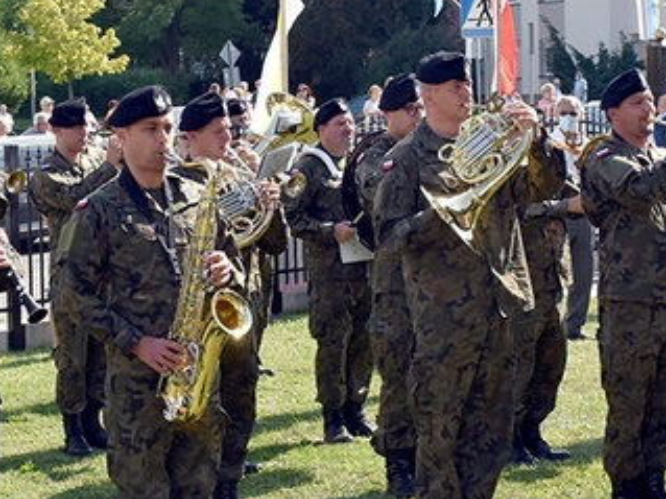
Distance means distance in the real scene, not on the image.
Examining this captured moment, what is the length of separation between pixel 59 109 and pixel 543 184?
4020mm

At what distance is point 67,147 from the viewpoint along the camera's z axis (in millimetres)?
11359

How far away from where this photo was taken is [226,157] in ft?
25.0

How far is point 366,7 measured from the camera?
5548 cm

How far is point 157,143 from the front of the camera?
6981 millimetres

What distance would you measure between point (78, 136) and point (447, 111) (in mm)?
4145

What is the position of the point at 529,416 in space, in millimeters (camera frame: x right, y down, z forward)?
(1243, 1061, 10407)

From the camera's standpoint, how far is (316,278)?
35.2 feet

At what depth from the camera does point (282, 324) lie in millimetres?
16183

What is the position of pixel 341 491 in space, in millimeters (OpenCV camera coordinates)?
(46, 1446, 9686)

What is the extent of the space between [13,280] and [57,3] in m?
44.6

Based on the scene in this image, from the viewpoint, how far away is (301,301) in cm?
1709

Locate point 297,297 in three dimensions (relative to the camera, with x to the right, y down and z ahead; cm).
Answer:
(-38, 51, 1703)

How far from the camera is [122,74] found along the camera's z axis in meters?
60.7

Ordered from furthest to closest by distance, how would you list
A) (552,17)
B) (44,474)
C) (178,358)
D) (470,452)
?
(552,17), (44,474), (470,452), (178,358)

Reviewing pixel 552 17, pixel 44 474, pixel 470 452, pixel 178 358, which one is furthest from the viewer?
pixel 552 17

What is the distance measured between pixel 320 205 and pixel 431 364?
2.87m

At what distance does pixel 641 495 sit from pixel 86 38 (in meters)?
43.2

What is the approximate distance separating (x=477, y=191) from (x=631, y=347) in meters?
1.59

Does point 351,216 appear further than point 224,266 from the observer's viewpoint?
Yes

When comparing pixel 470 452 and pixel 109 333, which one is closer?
pixel 109 333

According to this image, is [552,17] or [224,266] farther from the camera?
[552,17]

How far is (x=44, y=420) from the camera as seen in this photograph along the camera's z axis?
1194cm
